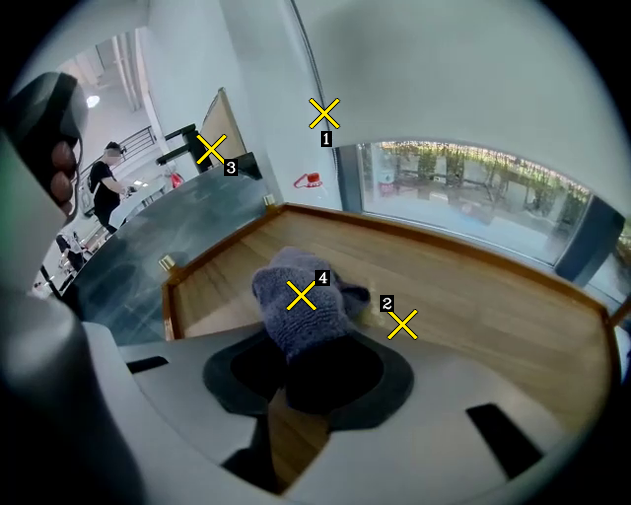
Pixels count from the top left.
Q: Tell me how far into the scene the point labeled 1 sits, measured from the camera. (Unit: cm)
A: 35.9
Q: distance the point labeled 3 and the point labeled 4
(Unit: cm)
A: 68.5
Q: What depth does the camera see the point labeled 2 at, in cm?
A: 10.7
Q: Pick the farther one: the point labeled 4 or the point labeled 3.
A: point labeled 3
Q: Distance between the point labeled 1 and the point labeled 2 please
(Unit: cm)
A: 54.1
